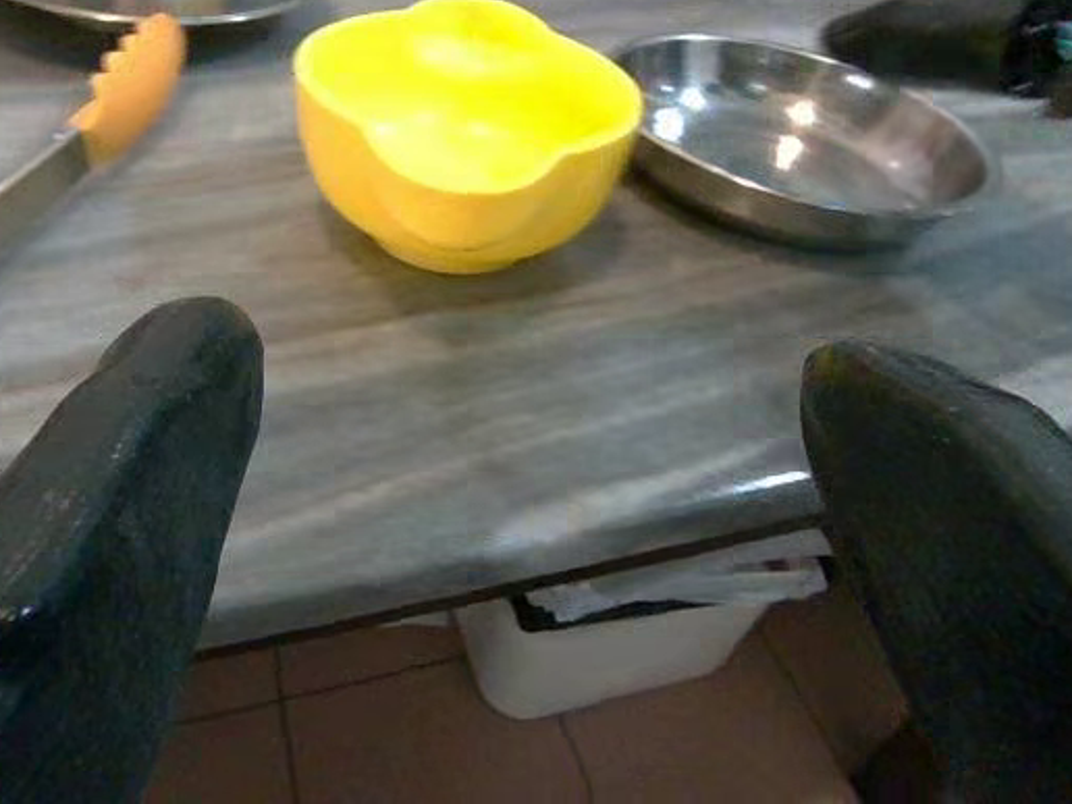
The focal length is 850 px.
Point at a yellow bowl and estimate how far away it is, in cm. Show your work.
Pixel: (470, 119)
Edge pixels: (311, 171), (638, 91)
Size in the image = sqrt((638 - 311)**2 + (171 - 91)**2) = 337 px
Real size ~ 10.9 cm
Distance = focal length * real size / size in the image = 850 * 10.9 / 337 = 27.5 cm
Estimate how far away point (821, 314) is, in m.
0.275
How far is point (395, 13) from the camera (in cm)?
29.1
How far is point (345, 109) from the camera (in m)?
0.233
